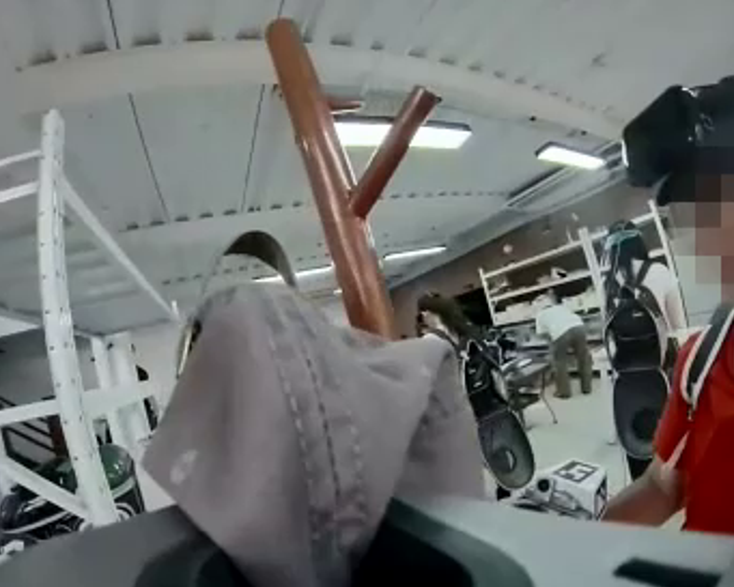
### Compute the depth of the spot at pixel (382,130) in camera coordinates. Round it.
About 6 ft

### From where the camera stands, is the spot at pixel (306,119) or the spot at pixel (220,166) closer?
The spot at pixel (306,119)

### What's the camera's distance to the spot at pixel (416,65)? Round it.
About 6 ft

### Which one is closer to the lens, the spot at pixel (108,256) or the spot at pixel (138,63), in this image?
The spot at pixel (108,256)

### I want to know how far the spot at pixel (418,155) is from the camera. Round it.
About 9 ft

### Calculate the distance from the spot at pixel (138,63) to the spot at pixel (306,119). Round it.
About 5 ft

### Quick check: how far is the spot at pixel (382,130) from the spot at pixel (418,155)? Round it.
About 4 ft

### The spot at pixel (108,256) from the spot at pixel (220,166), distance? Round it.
About 6 ft

